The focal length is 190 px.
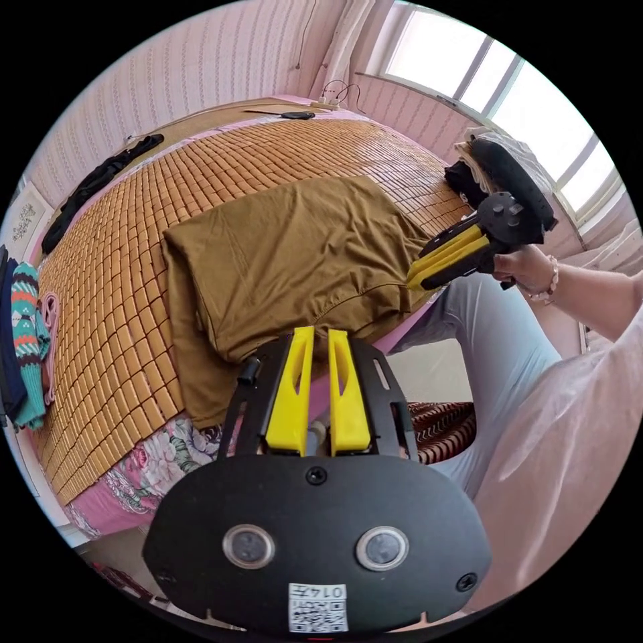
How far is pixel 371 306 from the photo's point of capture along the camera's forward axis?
0.27m

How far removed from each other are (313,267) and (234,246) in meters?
0.13

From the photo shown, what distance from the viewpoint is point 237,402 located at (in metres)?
0.07

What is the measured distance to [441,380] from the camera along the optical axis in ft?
3.99

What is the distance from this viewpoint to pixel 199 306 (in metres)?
0.21

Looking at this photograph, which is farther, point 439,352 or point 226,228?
point 439,352

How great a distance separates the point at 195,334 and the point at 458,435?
18.02 inches

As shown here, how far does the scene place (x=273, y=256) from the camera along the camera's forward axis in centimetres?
26.3

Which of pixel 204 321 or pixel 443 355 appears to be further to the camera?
pixel 443 355

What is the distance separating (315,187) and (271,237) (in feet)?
0.54

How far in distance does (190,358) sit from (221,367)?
0.04 metres

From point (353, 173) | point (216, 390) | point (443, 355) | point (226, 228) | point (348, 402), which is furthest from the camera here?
point (443, 355)

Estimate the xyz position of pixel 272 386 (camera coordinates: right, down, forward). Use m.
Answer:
(-0.023, 0.026, 0.079)

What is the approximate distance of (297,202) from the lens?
0.960ft

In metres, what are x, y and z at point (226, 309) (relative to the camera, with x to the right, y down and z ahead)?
(-0.130, -0.024, 0.229)

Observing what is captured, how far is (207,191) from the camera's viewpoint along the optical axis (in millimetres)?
316

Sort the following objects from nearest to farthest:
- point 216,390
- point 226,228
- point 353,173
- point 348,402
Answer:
point 348,402, point 216,390, point 226,228, point 353,173

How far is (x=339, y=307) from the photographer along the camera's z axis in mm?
262

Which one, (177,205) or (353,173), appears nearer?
(177,205)

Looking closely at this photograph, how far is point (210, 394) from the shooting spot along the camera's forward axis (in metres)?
0.19

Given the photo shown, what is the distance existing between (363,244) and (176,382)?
1.156ft

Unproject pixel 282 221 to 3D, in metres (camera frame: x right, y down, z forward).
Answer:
(-0.070, -0.177, 0.280)

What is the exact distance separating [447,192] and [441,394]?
1.26m
